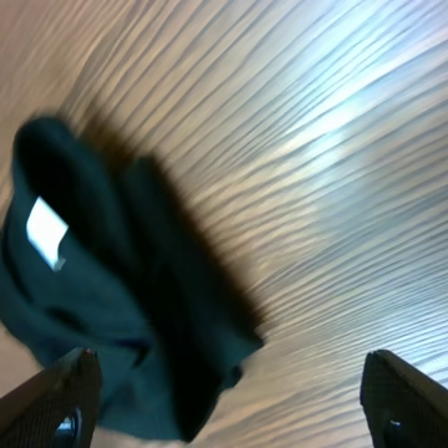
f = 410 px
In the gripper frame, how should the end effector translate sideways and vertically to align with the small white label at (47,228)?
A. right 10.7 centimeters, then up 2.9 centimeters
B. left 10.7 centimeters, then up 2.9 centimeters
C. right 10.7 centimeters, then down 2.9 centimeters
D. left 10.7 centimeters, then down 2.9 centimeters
D
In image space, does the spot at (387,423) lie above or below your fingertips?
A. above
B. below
B
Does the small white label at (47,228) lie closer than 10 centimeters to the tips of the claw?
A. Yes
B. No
B
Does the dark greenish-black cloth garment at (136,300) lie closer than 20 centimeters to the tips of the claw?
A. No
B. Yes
B
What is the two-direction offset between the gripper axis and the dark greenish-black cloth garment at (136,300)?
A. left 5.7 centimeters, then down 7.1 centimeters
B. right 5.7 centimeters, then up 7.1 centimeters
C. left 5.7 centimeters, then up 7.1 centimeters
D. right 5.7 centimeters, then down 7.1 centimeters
A
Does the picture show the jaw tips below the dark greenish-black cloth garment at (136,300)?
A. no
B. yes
B
